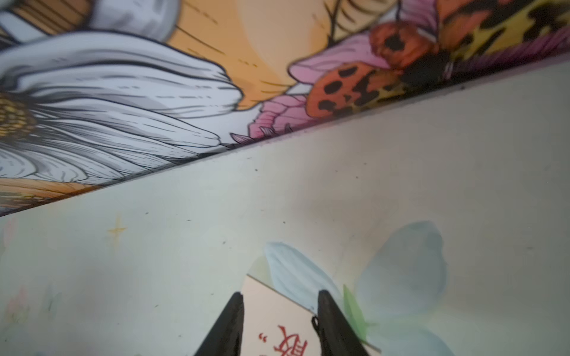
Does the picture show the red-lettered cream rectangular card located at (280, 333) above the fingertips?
No.

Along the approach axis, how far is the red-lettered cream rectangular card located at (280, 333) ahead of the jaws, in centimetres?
Counting only the direction the gripper points, the red-lettered cream rectangular card located at (280, 333) is ahead of the jaw tips by 1.7cm.

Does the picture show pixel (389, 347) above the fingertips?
No.

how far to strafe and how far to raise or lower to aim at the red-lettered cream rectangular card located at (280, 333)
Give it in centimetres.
The alignment correction needed for the red-lettered cream rectangular card located at (280, 333) in the tool frame is 0.1cm to the left and 5.6cm down.

